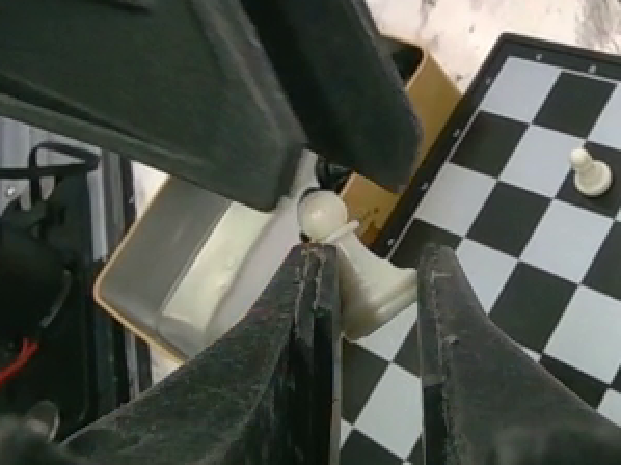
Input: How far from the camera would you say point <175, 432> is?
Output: 7.6 cm
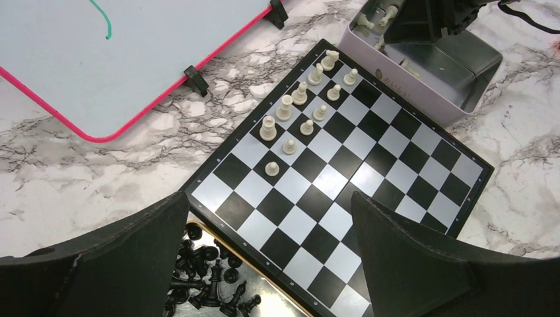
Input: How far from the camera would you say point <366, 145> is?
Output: 35.2 cm
